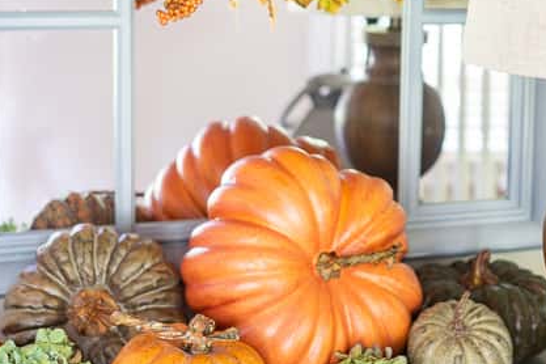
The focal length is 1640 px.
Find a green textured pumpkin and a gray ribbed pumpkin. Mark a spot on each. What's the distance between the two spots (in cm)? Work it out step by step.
Green textured pumpkin: pixel (500, 296), depth ≈ 185.6 cm
Gray ribbed pumpkin: pixel (93, 291), depth ≈ 173.4 cm
Offset in the image plane ≈ 44.4 cm
Depth offset = 185.6 − 173.4 = 12.2 cm
Total distance = √(offset in the image plane² + depth offset²) = √(44.4² + 12.2²) = 46.0 cm
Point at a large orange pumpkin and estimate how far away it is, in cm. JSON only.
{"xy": [303, 263], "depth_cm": 175.2}
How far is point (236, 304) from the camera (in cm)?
173.1
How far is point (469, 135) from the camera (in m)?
2.087
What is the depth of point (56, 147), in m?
1.921
